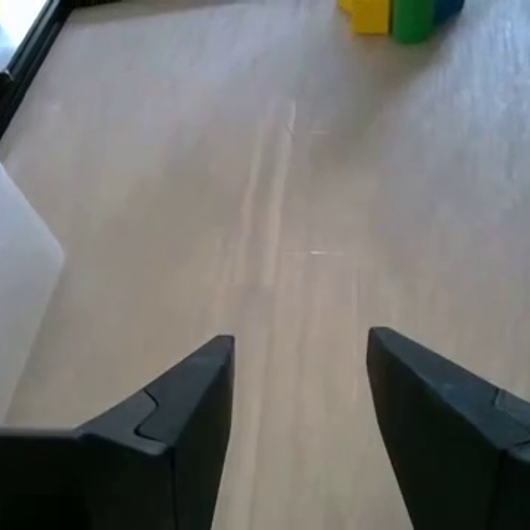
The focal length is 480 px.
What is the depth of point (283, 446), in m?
0.245
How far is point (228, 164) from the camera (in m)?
0.357
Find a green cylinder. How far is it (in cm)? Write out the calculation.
Position in the image: (411, 24)
Opposite edges: (392, 22), (433, 22)
Size in pixels = 433 - 392 = 41 px
Physical size ~ 3.1 cm
Depth = focal length * physical size / size in pixels = 480 * 3.1 / 41 = 36.3 cm
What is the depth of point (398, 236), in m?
0.291
